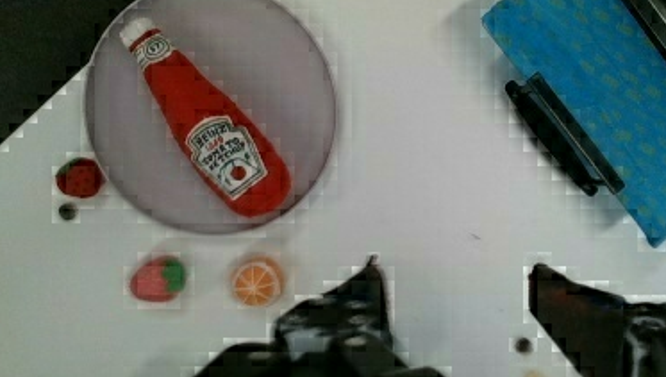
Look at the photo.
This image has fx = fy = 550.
The door at pixel x=618, y=115 has a depth from the camera of 21.2 inches.
Of the spot at pixel x=279, y=363 and the spot at pixel x=233, y=222, the lower depth value goes to the spot at pixel x=279, y=363.
The segment joining the door at pixel x=618, y=115 and the spot at pixel x=218, y=40 has a length of 16.1 inches.
The distance separating the spot at pixel x=233, y=222 and the spot at pixel x=229, y=38 is roughly 7.5 inches.
